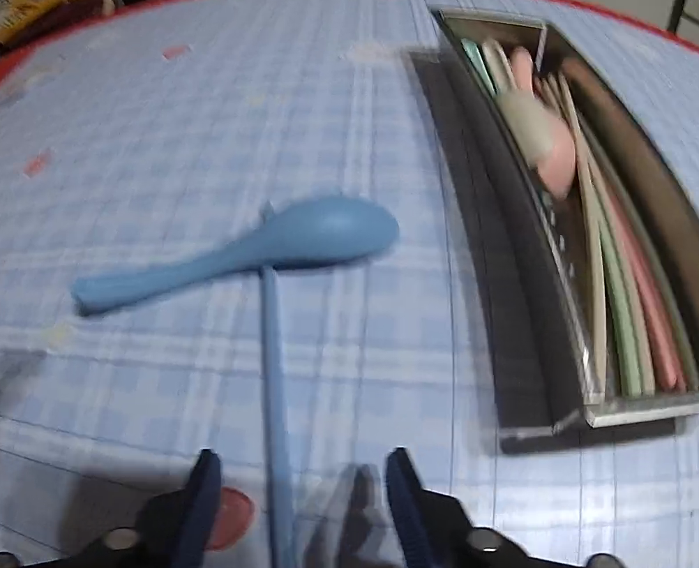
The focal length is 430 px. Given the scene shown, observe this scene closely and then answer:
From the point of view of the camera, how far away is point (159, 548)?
6.4 cm

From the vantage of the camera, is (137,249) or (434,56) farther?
(434,56)

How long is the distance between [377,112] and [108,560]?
25.5 cm

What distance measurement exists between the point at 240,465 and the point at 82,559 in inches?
3.33

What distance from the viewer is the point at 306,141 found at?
23.5 centimetres

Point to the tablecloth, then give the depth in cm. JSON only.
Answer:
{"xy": [164, 114], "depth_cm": 26.8}

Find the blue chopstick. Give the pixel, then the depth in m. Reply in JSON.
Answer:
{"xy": [273, 372], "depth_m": 0.157}

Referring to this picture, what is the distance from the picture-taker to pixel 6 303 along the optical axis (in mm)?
185

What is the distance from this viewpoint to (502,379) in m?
0.15

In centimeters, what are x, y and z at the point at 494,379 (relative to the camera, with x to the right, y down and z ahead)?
(5.6, 3.4, 15.4)

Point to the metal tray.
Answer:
(561, 335)

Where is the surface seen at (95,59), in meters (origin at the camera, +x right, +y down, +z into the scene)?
(-0.263, -0.259, 0.363)

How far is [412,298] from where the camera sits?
6.87 inches

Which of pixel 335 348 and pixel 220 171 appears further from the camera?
pixel 220 171

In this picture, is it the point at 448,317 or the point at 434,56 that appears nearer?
the point at 448,317

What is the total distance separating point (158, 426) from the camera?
0.15m

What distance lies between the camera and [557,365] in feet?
0.46

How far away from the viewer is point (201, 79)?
293mm

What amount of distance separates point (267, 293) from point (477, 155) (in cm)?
13.9

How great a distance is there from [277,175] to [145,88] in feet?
0.59
